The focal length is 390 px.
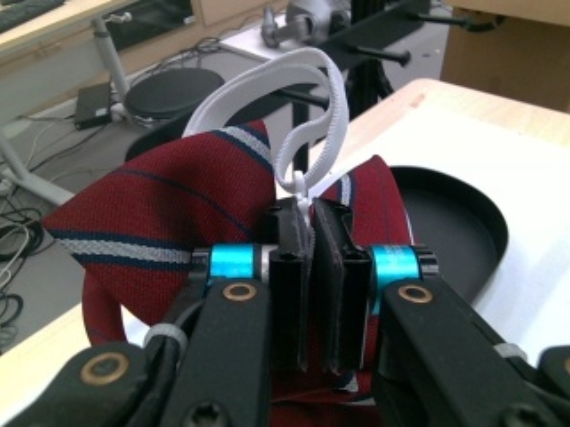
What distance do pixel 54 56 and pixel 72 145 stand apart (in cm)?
49.6

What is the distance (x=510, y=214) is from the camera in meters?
0.377

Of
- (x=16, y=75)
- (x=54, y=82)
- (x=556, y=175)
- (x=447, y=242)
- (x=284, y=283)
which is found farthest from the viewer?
(x=54, y=82)

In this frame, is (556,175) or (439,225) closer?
(439,225)

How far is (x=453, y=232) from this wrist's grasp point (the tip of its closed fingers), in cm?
29.5

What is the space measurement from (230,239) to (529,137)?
0.484 metres

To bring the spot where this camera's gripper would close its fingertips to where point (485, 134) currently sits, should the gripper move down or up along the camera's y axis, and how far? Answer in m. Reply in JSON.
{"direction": "up", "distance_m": 0.103}

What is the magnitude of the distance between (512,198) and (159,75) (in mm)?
1178

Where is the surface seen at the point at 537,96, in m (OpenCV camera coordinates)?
(0.962, -0.446, 1.512)

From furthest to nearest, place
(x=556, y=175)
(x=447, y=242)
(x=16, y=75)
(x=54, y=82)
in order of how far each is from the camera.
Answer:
(x=54, y=82), (x=16, y=75), (x=556, y=175), (x=447, y=242)

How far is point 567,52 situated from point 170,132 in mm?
1649

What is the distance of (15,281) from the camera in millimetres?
1262

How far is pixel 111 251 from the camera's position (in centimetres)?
8.3

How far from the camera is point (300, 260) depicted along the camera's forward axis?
0.082m

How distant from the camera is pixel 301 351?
0.086 metres

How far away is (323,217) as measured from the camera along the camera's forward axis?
0.311ft

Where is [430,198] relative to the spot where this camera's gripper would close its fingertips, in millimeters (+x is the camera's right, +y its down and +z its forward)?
(142, -22, 286)

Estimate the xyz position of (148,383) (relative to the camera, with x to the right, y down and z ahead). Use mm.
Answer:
(-20, 25, 55)

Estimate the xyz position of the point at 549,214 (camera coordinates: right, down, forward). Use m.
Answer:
(0.248, 0.001, 0.373)

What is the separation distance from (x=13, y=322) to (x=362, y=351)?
1390mm

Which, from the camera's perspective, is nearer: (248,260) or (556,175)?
(248,260)

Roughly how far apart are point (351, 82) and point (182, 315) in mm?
1415

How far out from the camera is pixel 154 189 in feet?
0.284

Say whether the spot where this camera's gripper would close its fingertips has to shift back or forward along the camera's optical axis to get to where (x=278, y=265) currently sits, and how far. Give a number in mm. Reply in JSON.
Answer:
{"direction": "back", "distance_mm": 32}

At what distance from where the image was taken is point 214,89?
1.157 m

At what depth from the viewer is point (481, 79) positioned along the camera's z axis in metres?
1.620
